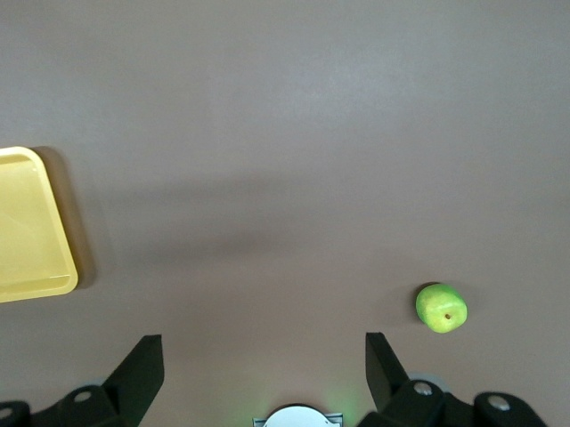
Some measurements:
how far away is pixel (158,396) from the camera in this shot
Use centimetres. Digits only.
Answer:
70.8
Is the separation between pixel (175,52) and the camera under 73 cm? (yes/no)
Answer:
yes
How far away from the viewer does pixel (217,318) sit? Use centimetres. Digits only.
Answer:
66.0
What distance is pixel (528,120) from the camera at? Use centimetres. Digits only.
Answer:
55.9
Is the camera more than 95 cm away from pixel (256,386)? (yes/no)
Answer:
no
